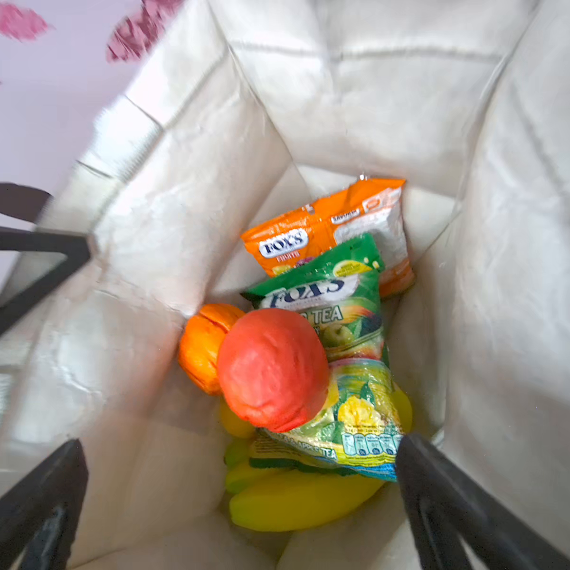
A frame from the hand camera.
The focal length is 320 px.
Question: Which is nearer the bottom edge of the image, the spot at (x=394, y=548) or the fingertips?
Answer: The spot at (x=394, y=548)

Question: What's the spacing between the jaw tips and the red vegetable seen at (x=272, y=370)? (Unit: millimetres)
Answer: 100 mm

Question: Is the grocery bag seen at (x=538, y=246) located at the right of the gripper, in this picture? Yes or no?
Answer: Yes

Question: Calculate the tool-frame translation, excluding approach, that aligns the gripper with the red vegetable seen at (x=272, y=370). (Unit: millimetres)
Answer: 21 mm to the right, then 49 mm down

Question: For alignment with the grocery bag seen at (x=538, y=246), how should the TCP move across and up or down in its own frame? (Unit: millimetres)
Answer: 107 mm to the right, then 44 mm up

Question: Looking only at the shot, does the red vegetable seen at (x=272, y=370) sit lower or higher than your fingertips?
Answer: Higher

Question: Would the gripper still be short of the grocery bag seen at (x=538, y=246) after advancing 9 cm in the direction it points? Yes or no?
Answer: No

